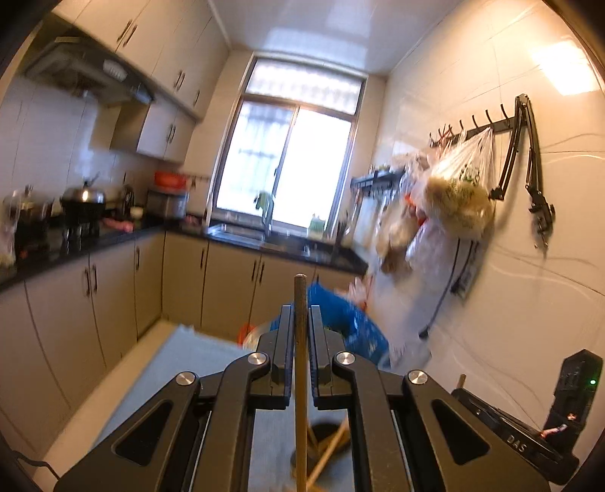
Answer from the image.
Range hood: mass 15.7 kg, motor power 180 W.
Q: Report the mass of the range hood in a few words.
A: 15.7 kg
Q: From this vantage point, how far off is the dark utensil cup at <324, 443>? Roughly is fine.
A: Approximately 0.3 m
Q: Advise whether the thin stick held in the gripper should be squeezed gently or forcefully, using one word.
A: Gently
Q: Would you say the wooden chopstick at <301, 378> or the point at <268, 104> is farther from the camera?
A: The point at <268, 104>
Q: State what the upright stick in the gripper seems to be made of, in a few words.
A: Light brown wood or bamboo
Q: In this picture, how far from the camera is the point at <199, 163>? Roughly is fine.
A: Approximately 1.8 m
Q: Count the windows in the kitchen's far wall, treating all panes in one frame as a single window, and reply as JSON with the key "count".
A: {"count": 1}
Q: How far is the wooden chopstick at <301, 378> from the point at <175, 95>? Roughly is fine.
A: Approximately 1.8 m
